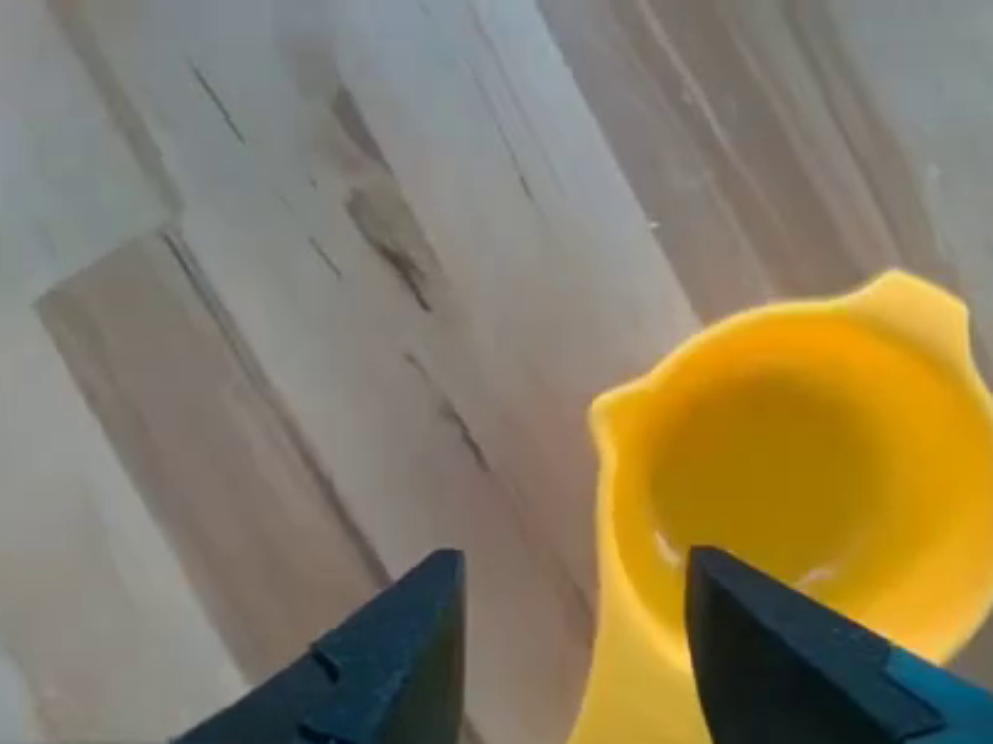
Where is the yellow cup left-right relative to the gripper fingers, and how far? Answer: Around 2.0 inches right.
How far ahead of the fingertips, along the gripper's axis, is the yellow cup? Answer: 2.4 inches from the fingertips.
